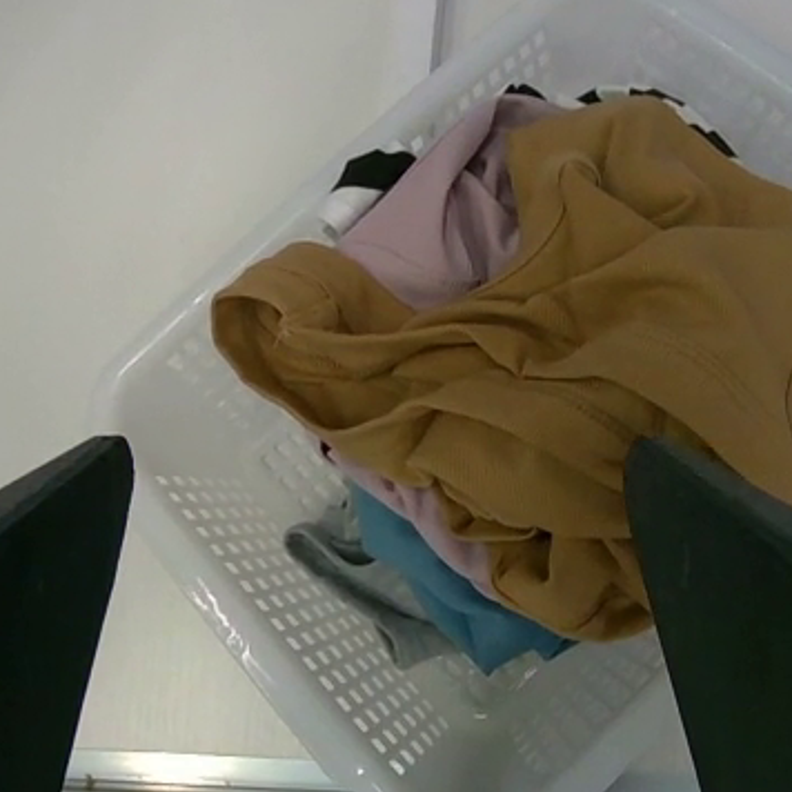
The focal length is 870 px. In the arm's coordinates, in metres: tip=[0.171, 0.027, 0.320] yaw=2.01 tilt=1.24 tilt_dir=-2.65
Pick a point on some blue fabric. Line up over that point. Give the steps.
Blue fabric: pixel (492, 635)
Going straight down, the gripper lands at: (467, 585)
Error right in the picture: about 0.008 m
Error up in the picture: about -0.019 m
Picture right, in the arm's axes = (cos(yaw), sin(yaw)) = (cos(2.01), sin(2.01)) = (-0.425, 0.905)
Picture up, in the arm's axes = (-sin(yaw), cos(yaw)) = (-0.905, -0.425)
Move = error right * picture right + error up * picture up = 0.008 * (-0.425, 0.905) + (-0.019) * (-0.905, -0.425) = (0.014, 0.015) m
Target = tip + move = (0.171, 0.027) + (0.014, 0.015) = (0.185, 0.042) m
Length of the move = sqrt(0.014^2 + 0.015^2) = 0.021 m
Lined up before the move (within 0.02 m)? 0.021 >= 0.02, so no
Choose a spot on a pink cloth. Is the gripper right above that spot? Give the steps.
Pink cloth: pixel (443, 232)
Going straight down, the gripper lands at: (467, 585)
Error right in the picture: about -0.001 m
Error up in the picture: about 0.133 m
Picture right, in the arm's axes = (cos(yaw), sin(yaw)) = (cos(2.01), sin(2.01)) = (-0.425, 0.905)
Picture up, in the arm's axes = (-sin(yaw), cos(yaw)) = (-0.905, -0.425)
Move = error right * picture right + error up * picture up = -0.001 * (-0.425, 0.905) + 0.133 * (-0.905, -0.425) = (-0.120, -0.057) m
Target = tip + move = (0.171, 0.027) + (-0.120, -0.057) = (0.051, -0.030) m
Length of the move = sqrt((-0.120)^2 + (-0.057)^2) = 0.133 m
Lined up (within 0.02 m)? 0.133 >= 0.02, so no
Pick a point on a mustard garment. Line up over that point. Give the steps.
Mustard garment: pixel (679, 301)
Going straight down, the gripper lands at: (467, 585)
Error right in the picture: about 0.080 m
Error up in the picture: about 0.082 m
Picture right, in the arm's axes = (cos(yaw), sin(yaw)) = (cos(2.01), sin(2.01)) = (-0.425, 0.905)
Picture up, in the arm's axes = (-sin(yaw), cos(yaw)) = (-0.905, -0.425)
Move = error right * picture right + error up * picture up = 0.080 * (-0.425, 0.905) + 0.082 * (-0.905, -0.425) = (-0.108, 0.038) m
Target = tip + move = (0.171, 0.027) + (-0.108, 0.038) = (0.063, 0.065) m
Length of the move = sqrt((-0.108)^2 + 0.038^2) = 0.114 m
Lined up before the move (within 0.02 m)? 0.114 >= 0.02, so no
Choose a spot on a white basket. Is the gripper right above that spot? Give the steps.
White basket: pixel (472, 766)
Going straight down, the gripper lands at: (467, 585)
Error right in the picture: about -0.003 m
Error up in the picture: about -0.069 m
Picture right, in the arm's axes = (cos(yaw), sin(yaw)) = (cos(2.01), sin(2.01)) = (-0.425, 0.905)
Picture up, in the arm's axes = (-sin(yaw), cos(yaw)) = (-0.905, -0.425)
Move = error right * picture right + error up * picture up = -0.003 * (-0.425, 0.905) + (-0.069) * (-0.905, -0.425) = (0.064, 0.027) m
Target = tip + move = (0.171, 0.027) + (0.064, 0.027) = (0.235, 0.054) m
Length of the move = sqrt(0.064^2 + 0.027^2) = 0.069 m
Lined up (within 0.02 m)? 0.069 >= 0.02, so no
